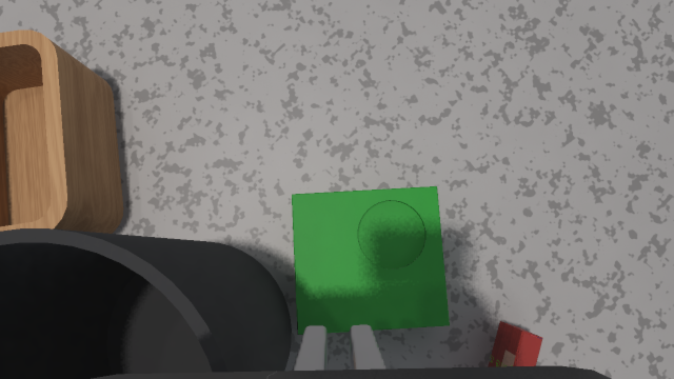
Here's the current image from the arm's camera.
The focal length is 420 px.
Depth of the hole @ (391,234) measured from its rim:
3 mm
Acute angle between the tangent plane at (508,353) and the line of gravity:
0°
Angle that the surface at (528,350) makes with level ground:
0°
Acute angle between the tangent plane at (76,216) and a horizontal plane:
90°
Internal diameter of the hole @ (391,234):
37 mm
